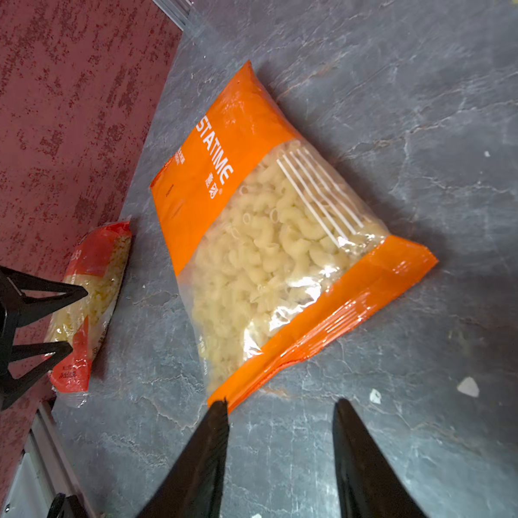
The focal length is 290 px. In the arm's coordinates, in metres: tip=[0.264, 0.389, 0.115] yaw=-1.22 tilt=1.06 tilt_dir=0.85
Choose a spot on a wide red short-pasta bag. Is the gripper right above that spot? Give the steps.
Wide red short-pasta bag: at (290, 263)
Going straight down, the gripper lands at: (386, 402)
Gap right in the image ≈ -0.038 m
Gap up in the image ≈ 0.079 m
Image right, in the arm's axes = (cos(yaw), sin(yaw)) = (cos(-1.22), sin(-1.22)) = (0.344, -0.939)
Image up, in the arm's axes = (-sin(yaw), cos(yaw)) = (0.939, 0.344)
Move = gap right · image right + gap up · image up = -0.038 · (0.344, -0.939) + 0.079 · (0.939, 0.344) = (0.061, 0.063) m
Target = tip + move = (0.264, 0.389) + (0.061, 0.063) = (0.325, 0.452) m
Distance to move = √(0.061² + 0.063²) = 0.088 m
Lined up (within 0.02 m)? 0.088 ≥ 0.02, so no
